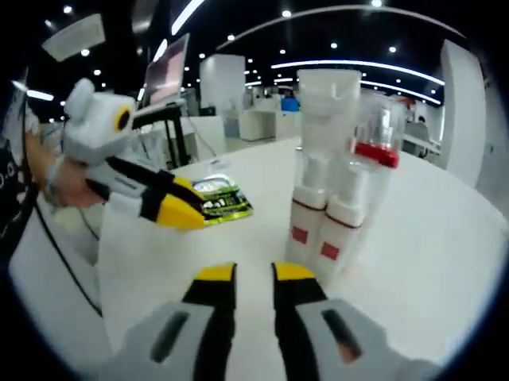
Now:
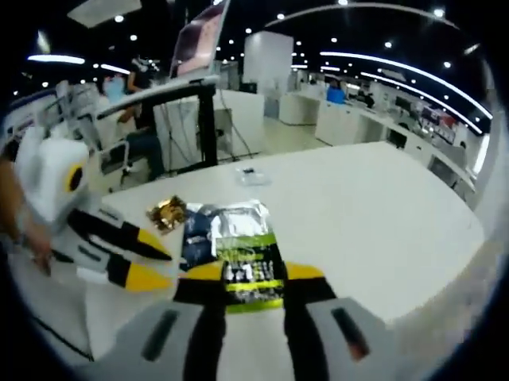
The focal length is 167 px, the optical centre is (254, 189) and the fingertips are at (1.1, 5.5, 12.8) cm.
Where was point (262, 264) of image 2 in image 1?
[231, 199]
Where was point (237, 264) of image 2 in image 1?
[215, 200]
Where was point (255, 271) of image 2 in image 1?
[227, 201]
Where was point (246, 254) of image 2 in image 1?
[221, 195]
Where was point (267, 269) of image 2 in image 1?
[234, 200]
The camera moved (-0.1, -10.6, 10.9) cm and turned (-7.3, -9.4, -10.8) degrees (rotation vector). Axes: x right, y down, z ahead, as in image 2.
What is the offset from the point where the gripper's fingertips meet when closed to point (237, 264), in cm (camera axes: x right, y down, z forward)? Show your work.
Match in image 1: (215, 200)
Lens distortion: too large to triangulate
Estimated depth ≈ 16.8 cm
Right of the camera ≈ -1.9 cm
Down from the camera ≈ 8.2 cm
From the fingertips = (right, down, depth) − fingertips = (-1.9, 8.2, 16.8) − (1.1, 5.5, 12.8) = (-3.0, 2.7, 4.0) cm
Between the fingers? no
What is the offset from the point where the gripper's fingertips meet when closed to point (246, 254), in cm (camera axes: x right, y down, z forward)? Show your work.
Match in image 1: (221, 195)
Lens distortion: small
Corrected for the turn = (221, 195) rotated by (7.3, 9.4, 10.8) degrees = (250, 170)
Parallax in y = 170 − 254 = -84 px
Pixels from centre = 170 − 189 = -19 px
Depth = (focal length × move down − pixels from centre × move ahead) ÷ parallax = (167 × (-10.6) − (-19) × 10.9) ÷ (-84) = (-1770.2 − (-207.1)) ÷ (-84) = -1563.1 ÷ (-84) = 18.6 cm
Right of the camera ≈ -0.9 cm
Down from the camera ≈ 7.6 cm
From the fingertips = (right, down, depth) − fingertips = (-0.9, 7.6, 18.6) − (1.1, 5.5, 12.8) = (-2.0, 2.1, 5.8) cm
Between the fingers? no
